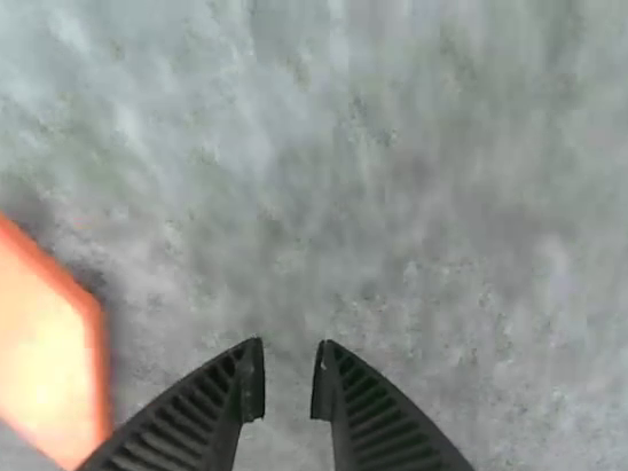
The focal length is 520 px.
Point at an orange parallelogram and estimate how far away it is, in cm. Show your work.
Pixel: (36, 332)
Edges: (21, 229), (61, 468)
Size in the image = √((61 - 21)² + (468 - 229)²) = 242 px
Actual size ≈ 5.6 cm
Depth = focal length × actual size / size in the image = 520 × 5.6 / 242 = 12.0 cm
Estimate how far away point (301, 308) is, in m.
0.126
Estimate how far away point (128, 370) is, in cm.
12.8
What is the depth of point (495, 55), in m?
0.114
